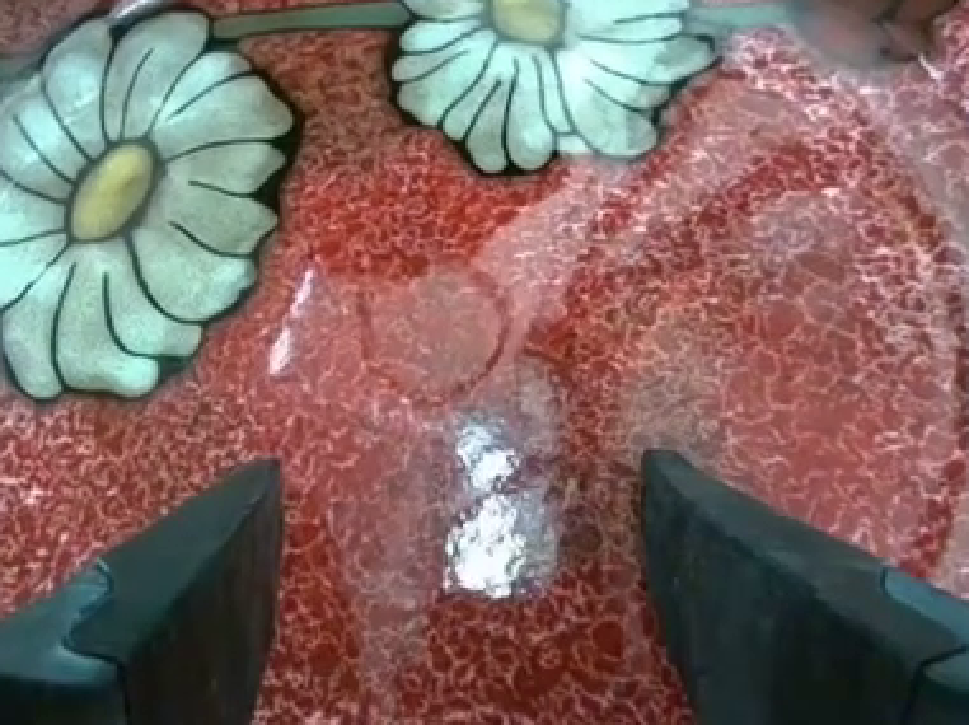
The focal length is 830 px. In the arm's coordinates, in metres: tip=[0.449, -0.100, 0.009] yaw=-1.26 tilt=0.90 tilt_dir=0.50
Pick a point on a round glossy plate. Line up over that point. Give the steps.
Round glossy plate: at (451, 192)
Going straight down, the gripper lands at: (469, 504)
Error right in the image ~ 0.000 m
Error up in the image ~ 0.050 m
Image right, in the arm's axes = (cos(yaw), sin(yaw)) = (cos(-1.26), sin(-1.26)) = (0.306, -0.952)
Image up, in the arm's axes = (-sin(yaw), cos(yaw)) = (0.952, 0.306)
Move = error right * image right + error up * image up = 0.000 * (0.306, -0.952) + 0.050 * (0.952, 0.306) = (0.048, 0.015) m
New position = tip + move = (0.449, -0.100) + (0.048, 0.015) = (0.497, -0.085) m
Length of the move = sqrt(0.048**2 + 0.015**2) = 0.050 m
Lined up to begin with (within 0.02 m)? 0.050 >= 0.02, so no
